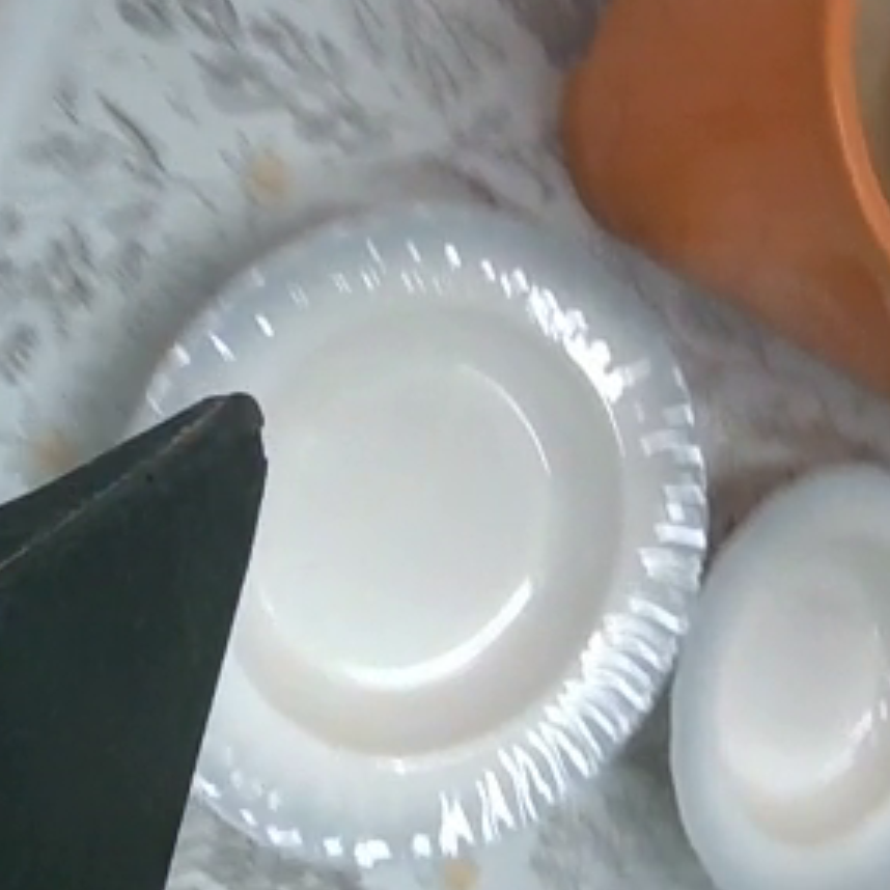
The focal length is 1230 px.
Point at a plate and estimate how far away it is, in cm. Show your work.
Location: (483, 521)
Edges: (392, 208), (480, 840)
Apparent size = √((480 − 392)² + (840 − 208)²) = 638 px
Actual size ≈ 20.8 cm
Depth = focal length × actual size / apparent size = 1230 × 20.8 / 638 = 40.1 cm
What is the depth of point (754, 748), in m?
0.50
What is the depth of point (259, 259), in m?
0.37
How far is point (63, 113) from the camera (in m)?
0.36
